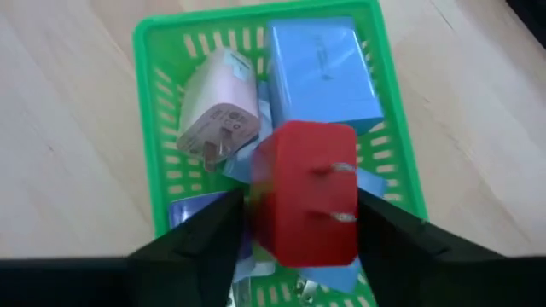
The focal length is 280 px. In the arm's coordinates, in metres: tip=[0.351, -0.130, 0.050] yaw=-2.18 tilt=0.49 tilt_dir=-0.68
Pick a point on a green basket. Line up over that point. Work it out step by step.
Green basket: at (177, 38)
Spot straight below the gripper: (298, 198)
Gap right in the image ≈ -0.055 m
Gap up in the image ≈ 0.073 m
Image right, in the arm's axes = (cos(yaw), sin(yaw)) = (cos(-2.18), sin(-2.18)) = (-0.572, -0.820)
Image up, in the arm's axes = (-sin(yaw), cos(yaw)) = (0.820, -0.572)
Move = gap right * image right + gap up * image up = -0.055 * (-0.572, -0.820) + 0.073 * (0.820, -0.572) = (0.091, 0.003) m
Target = tip + move = (0.351, -0.130) + (0.091, 0.003) = (0.442, -0.127) m
Distance to move = sqrt(0.091^2 + 0.003^2) = 0.091 m
Lined up before moving (within 0.02 m)? 0.091 >= 0.02, so no
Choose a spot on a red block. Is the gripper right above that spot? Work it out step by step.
Red block: at (302, 188)
Spot straight below the gripper: (298, 198)
Gap right in the image ≈ -0.003 m
Gap up in the image ≈ 0.004 m
Image right, in the arm's axes = (cos(yaw), sin(yaw)) = (cos(-2.18), sin(-2.18)) = (-0.572, -0.820)
Image up, in the arm's axes = (-sin(yaw), cos(yaw)) = (0.820, -0.572)
Move = gap right * image right + gap up * image up = -0.003 * (-0.572, -0.820) + 0.004 * (0.820, -0.572) = (0.005, 0.000) m
Target = tip + move = (0.351, -0.130) + (0.005, 0.000) = (0.356, -0.130) m
Distance to move = sqrt(0.005^2 + 0.000^2) = 0.005 m
Lined up (within 0.02 m)? 0.005 < 0.02, so yes
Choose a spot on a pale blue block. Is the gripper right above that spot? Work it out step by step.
Pale blue block: at (321, 85)
Spot straight below the gripper: (298, 198)
Gap right in the image ≈ 0.012 m
Gap up in the image ≈ 0.050 m
Image right, in the arm's axes = (cos(yaw), sin(yaw)) = (cos(-2.18), sin(-2.18)) = (-0.572, -0.820)
Image up, in the arm's axes = (-sin(yaw), cos(yaw)) = (0.820, -0.572)
Move = gap right * image right + gap up * image up = 0.012 * (-0.572, -0.820) + 0.050 * (0.820, -0.572) = (0.034, -0.038) m
Target = tip + move = (0.351, -0.130) + (0.034, -0.038) = (0.385, -0.168) m
Distance to move = sqrt(0.034^2 + (-0.038)^2) = 0.051 m
Lined up (within 0.02 m)? 0.051 >= 0.02, so no
